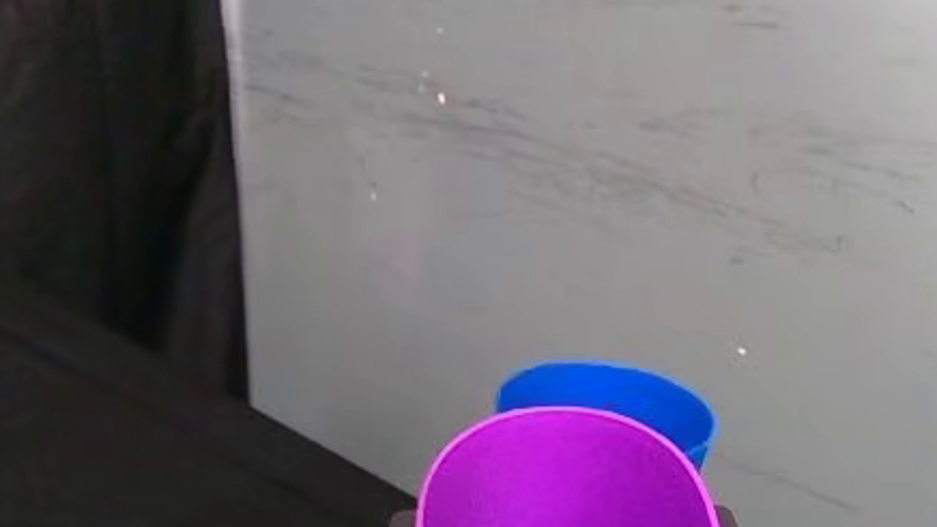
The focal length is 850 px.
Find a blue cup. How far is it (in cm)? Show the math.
Position in the image: (632, 392)
Opposite edges: (515, 375), (714, 430)
Size in pixels = √((714 − 515)² + (430 − 375)²) = 206 px
Physical size ≈ 6.3 cm
Depth = focal length × physical size ÷ size in pixels = 850 × 6.3 ÷ 206 = 26.0 cm
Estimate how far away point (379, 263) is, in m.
0.89
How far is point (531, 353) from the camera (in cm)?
78.1
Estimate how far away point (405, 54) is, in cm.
80.1
